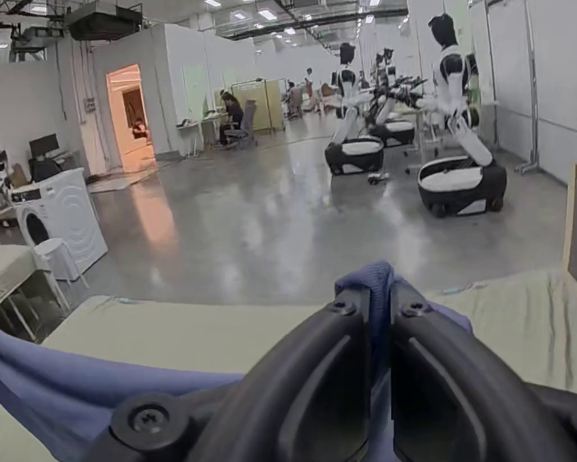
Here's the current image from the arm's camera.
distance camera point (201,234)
123.0 inches
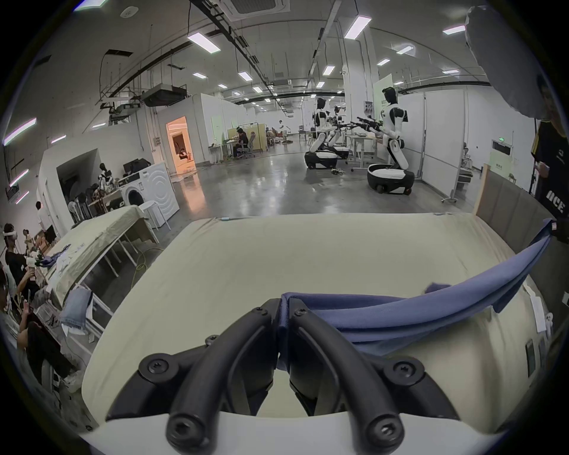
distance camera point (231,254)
25.4 inches
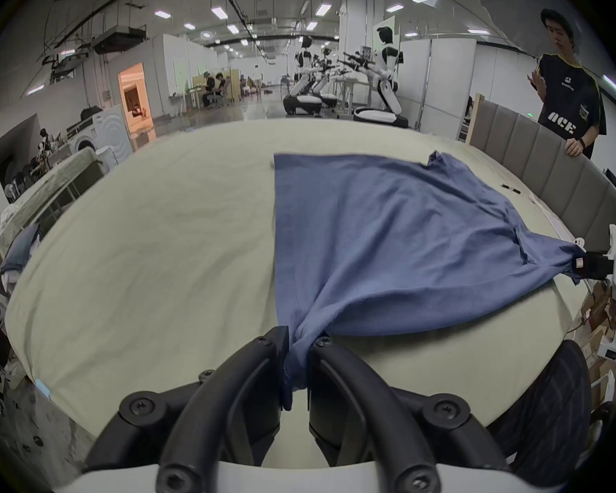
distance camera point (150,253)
9.3 inches
